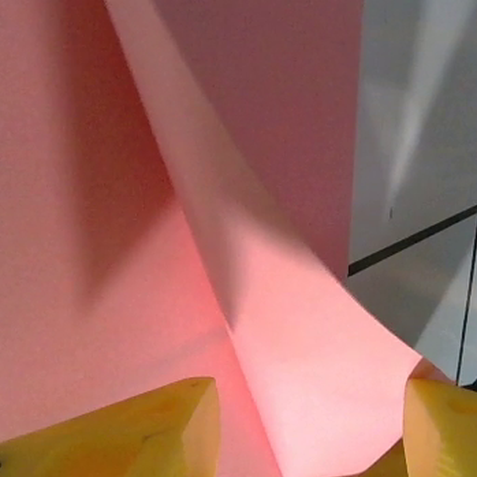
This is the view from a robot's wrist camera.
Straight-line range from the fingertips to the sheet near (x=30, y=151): 6.2 cm.
